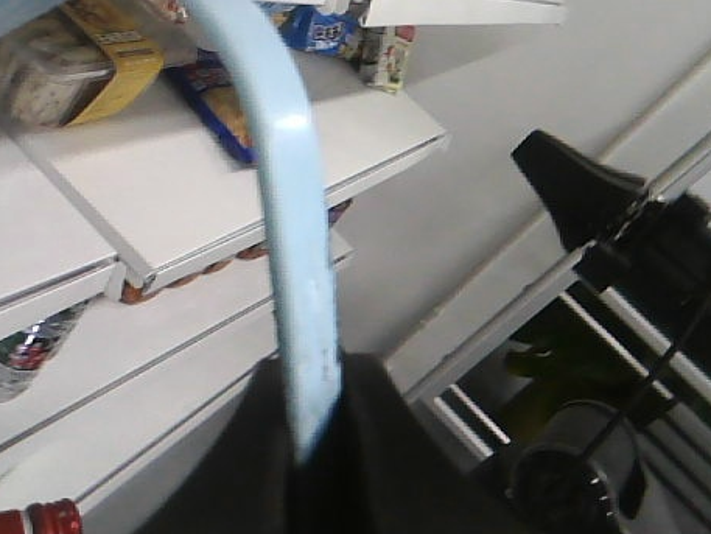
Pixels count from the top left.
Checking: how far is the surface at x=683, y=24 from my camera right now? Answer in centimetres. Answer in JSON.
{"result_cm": 130}
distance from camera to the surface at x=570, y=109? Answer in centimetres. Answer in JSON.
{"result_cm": 142}
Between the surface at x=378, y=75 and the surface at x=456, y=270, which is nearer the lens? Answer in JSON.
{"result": "surface at x=378, y=75"}
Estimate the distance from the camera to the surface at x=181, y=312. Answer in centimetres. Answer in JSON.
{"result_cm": 110}
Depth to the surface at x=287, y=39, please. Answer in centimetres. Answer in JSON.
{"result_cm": 115}
